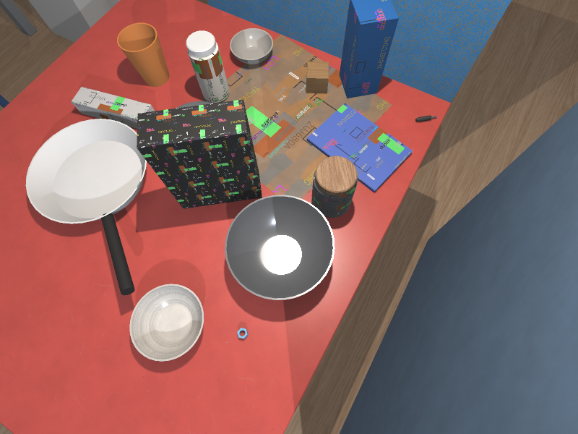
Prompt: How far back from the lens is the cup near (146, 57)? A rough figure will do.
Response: 74 cm.

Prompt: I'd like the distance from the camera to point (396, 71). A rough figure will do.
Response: 109 cm.

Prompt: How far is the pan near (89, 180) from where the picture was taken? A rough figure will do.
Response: 73 cm.

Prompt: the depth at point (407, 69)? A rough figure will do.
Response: 106 cm.

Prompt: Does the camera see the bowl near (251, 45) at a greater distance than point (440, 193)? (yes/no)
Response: No.

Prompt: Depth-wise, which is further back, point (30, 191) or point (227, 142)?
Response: Point (30, 191).

